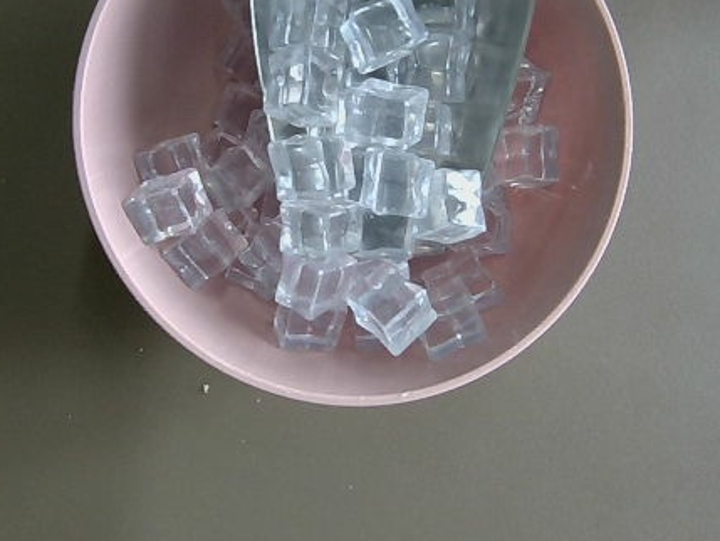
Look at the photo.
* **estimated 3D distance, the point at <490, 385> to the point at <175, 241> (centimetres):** 16.7
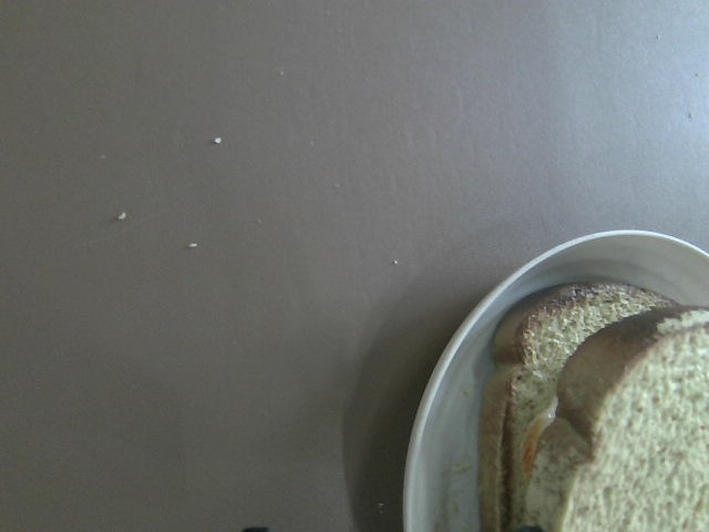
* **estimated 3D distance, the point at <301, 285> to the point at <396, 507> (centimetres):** 9.6
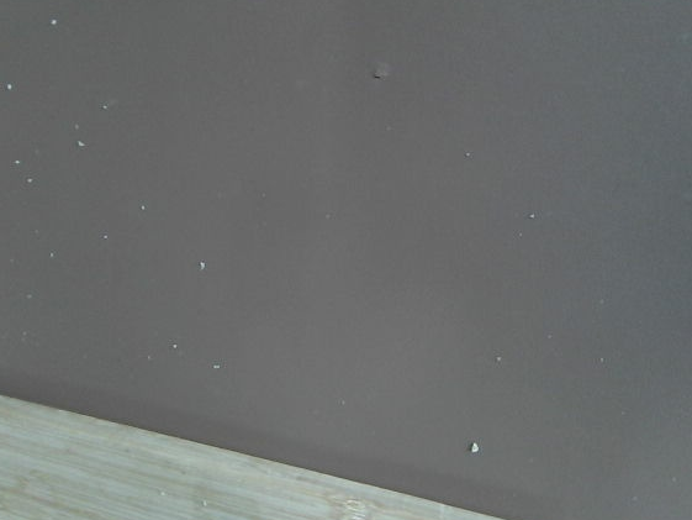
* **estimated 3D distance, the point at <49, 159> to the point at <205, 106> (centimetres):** 8.4
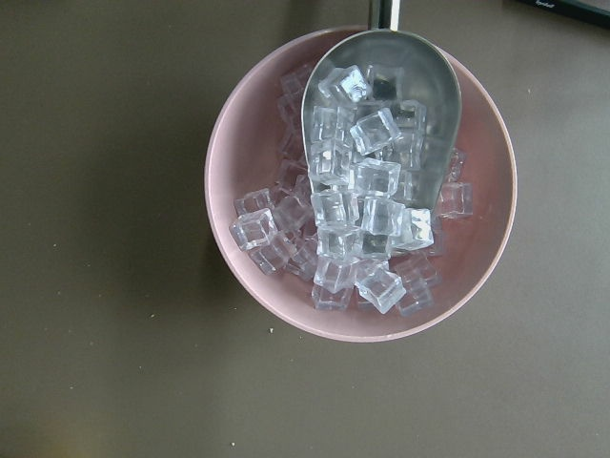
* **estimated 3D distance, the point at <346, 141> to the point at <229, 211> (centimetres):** 8.9
